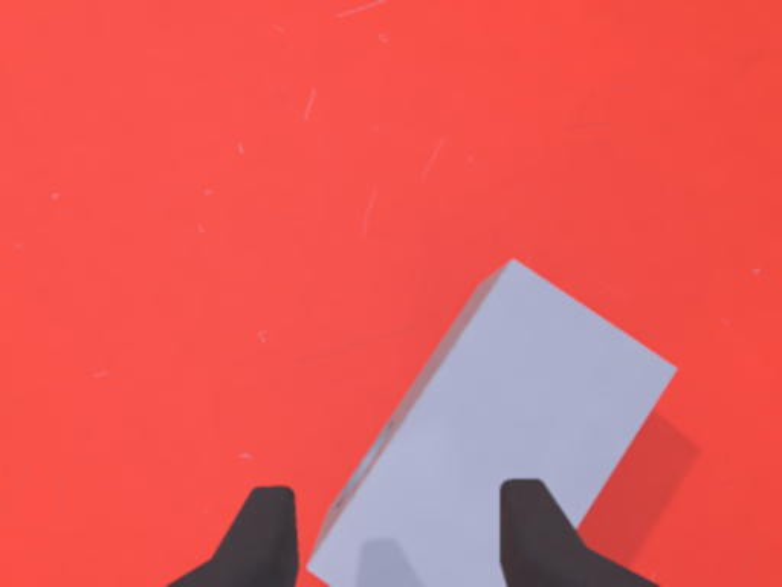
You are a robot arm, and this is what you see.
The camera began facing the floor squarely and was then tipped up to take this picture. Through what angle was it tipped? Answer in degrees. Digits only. 5
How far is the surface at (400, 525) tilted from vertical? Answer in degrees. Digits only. 90
